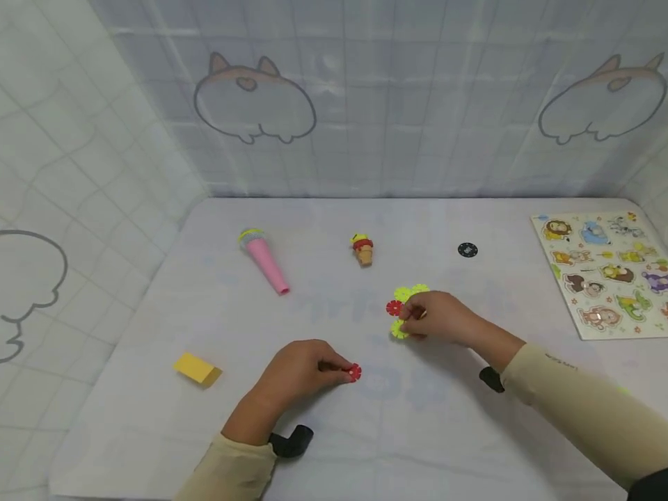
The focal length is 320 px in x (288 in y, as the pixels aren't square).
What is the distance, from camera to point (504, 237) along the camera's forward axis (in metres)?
0.61

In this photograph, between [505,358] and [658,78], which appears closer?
[505,358]

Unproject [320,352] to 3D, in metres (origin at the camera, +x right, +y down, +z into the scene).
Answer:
(-0.018, 0.161, 0.471)

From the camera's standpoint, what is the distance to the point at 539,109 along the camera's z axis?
1.717ft

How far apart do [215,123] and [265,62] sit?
0.569 feet

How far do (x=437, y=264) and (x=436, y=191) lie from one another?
210 millimetres

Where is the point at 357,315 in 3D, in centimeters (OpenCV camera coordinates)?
(4.1, 12.6, 56.2)

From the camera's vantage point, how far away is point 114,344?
0.60m

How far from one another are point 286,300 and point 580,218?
621 mm

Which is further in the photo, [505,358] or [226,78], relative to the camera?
[226,78]

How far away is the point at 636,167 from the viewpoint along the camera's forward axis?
0.58m

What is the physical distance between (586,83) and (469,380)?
565 mm

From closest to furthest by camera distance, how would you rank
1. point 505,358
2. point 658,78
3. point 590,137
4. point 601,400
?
point 601,400 → point 505,358 → point 658,78 → point 590,137

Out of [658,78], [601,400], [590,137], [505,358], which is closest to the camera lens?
[601,400]

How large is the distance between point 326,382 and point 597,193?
0.72 meters

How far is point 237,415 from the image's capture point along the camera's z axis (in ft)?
1.36

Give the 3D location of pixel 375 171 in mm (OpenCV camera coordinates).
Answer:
(90, -186, 680)

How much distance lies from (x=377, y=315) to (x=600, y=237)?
475 mm

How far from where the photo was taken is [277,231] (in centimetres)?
71.9

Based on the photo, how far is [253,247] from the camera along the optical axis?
2.151 ft

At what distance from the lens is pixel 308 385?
433mm

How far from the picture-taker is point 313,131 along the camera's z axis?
24.32 inches
